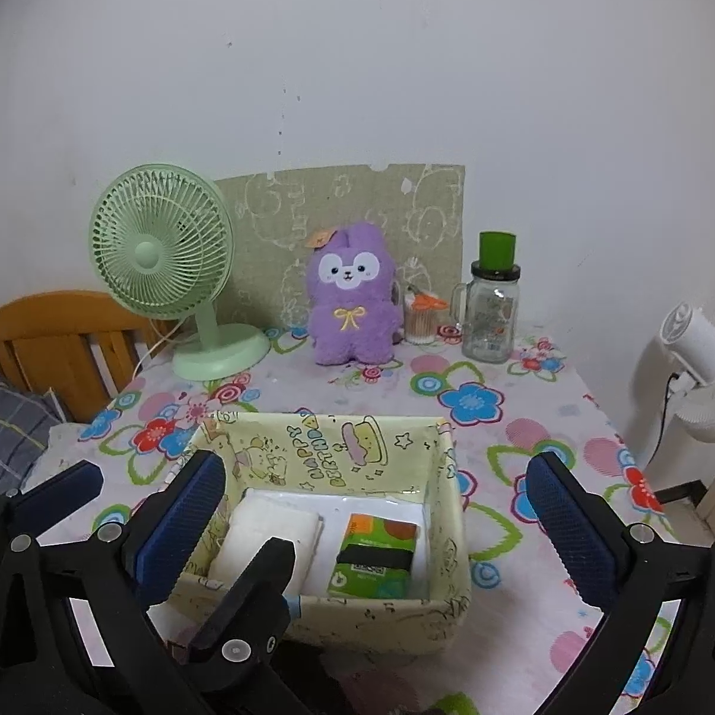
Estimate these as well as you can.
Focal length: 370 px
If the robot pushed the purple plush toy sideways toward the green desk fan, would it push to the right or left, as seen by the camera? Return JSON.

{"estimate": "left"}

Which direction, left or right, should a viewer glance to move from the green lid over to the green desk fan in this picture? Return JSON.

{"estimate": "left"}

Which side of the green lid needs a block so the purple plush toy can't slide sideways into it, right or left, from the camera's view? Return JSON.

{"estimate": "left"}

